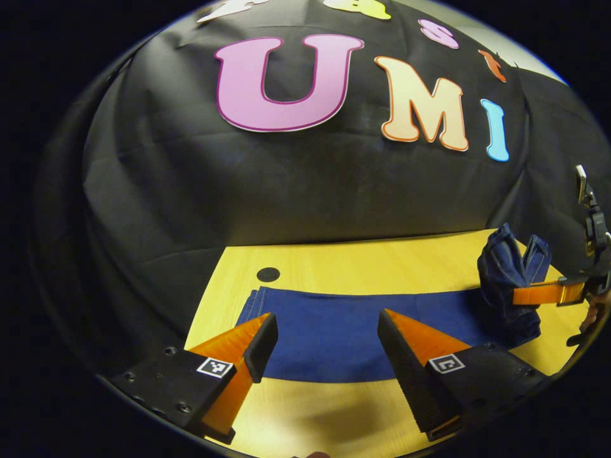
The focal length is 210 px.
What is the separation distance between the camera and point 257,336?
108mm

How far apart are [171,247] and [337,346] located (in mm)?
511

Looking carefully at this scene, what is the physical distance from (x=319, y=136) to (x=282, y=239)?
12.07 inches

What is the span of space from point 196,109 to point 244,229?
0.37 metres

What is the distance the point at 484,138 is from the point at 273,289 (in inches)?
32.53

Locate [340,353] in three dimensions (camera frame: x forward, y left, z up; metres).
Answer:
(0.244, -0.046, -0.207)

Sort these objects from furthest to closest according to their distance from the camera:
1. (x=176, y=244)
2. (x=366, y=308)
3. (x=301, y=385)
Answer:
(x=176, y=244) → (x=366, y=308) → (x=301, y=385)

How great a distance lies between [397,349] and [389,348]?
1.4cm

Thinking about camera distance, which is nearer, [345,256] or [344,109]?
[344,109]

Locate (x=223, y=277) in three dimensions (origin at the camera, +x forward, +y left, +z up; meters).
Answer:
(0.432, 0.193, -0.123)

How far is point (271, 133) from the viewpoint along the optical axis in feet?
1.29

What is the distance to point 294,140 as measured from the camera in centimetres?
40.5

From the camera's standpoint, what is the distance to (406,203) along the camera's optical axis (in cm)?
50.7

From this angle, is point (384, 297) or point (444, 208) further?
point (444, 208)

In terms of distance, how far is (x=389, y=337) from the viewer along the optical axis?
0.355 feet

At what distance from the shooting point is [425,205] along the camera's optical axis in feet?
1.68

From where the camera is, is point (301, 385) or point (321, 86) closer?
point (301, 385)

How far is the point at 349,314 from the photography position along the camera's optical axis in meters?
0.32

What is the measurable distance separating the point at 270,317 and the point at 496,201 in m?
0.89

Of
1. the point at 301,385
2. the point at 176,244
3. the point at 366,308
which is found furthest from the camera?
the point at 176,244

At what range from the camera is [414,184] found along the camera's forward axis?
48.0 cm

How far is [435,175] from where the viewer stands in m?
0.47

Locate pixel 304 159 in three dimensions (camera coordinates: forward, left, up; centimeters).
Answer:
(43.0, 0.5, 17.5)
